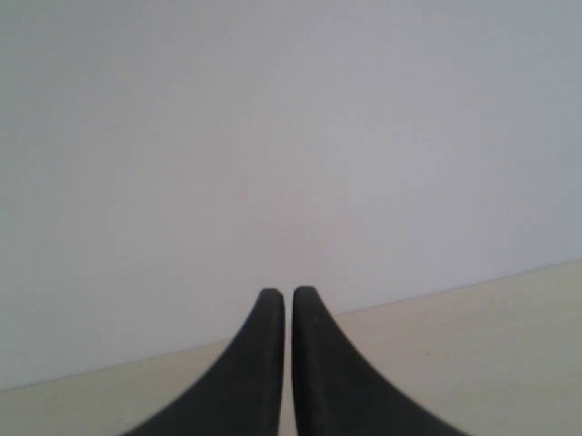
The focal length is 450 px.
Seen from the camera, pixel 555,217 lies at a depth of 621 millimeters.
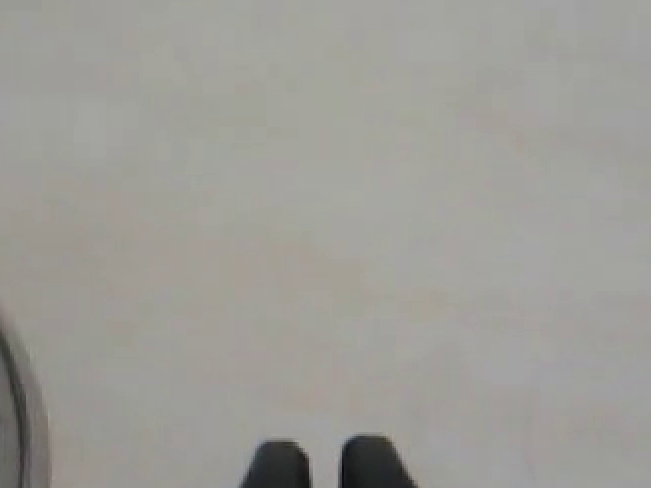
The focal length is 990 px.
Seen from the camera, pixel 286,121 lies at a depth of 320 millimeters.
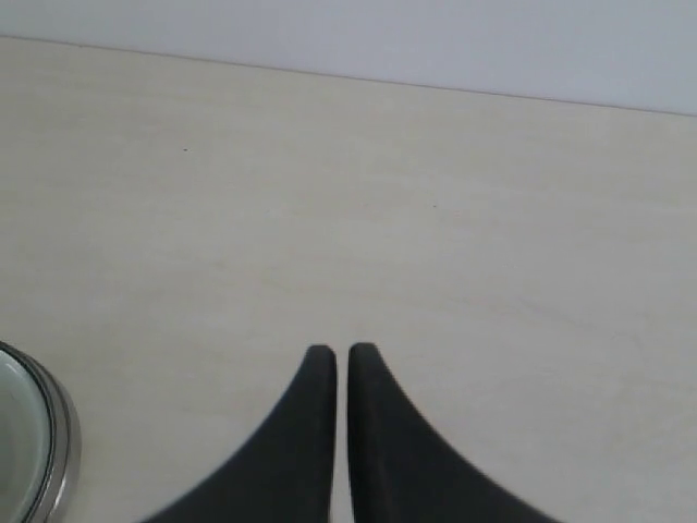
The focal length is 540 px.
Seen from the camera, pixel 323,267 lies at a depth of 434 millimeters.
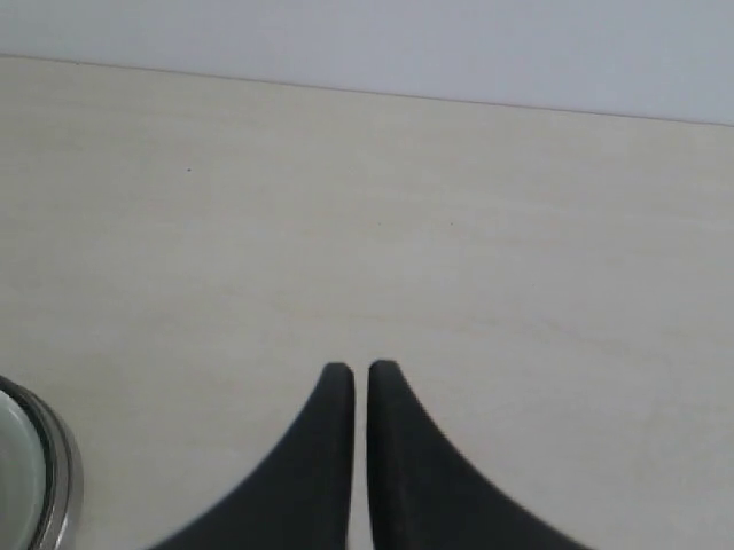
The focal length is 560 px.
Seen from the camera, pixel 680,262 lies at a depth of 469 millimeters.
